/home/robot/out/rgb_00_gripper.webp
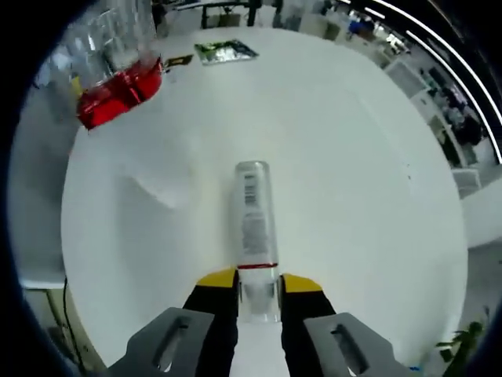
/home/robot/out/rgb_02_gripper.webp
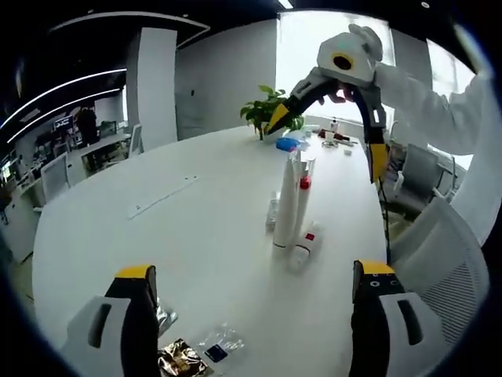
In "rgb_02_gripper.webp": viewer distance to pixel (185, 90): 117.9 in
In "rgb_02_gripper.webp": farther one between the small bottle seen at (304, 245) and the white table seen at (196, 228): the white table
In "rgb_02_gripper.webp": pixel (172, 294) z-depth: 7.8 in
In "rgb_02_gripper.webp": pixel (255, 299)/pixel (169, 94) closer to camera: pixel (255, 299)
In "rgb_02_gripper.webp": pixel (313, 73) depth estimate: 7.5 in
